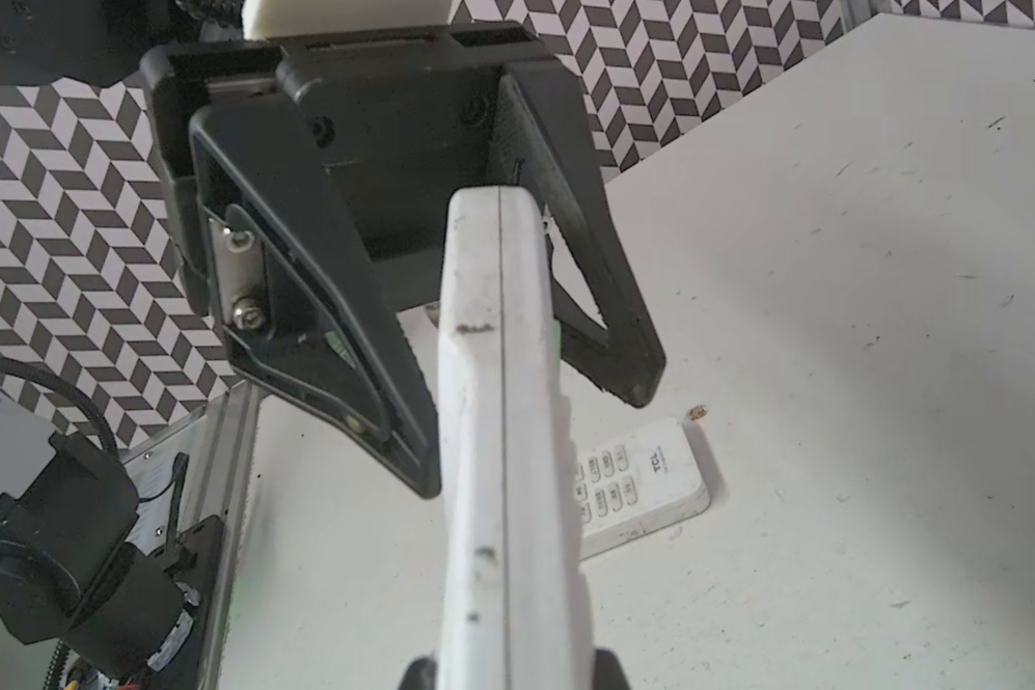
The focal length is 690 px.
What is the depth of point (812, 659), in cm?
26.8
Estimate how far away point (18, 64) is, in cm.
21.9
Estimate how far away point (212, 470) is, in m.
0.623
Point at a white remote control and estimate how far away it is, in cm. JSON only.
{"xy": [638, 484], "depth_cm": 35.8}
